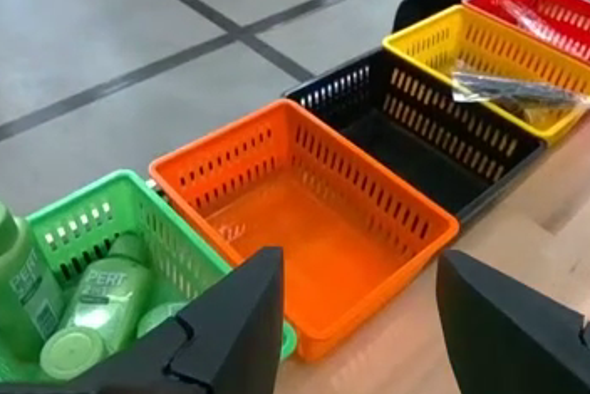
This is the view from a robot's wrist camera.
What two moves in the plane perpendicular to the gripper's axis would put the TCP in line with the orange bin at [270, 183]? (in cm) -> left: 4 cm and down: 8 cm
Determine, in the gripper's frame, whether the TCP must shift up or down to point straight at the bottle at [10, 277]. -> down
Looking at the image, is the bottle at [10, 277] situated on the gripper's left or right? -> left
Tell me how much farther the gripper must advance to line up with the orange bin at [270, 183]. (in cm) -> 27 cm
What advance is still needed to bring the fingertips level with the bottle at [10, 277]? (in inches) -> 5 in
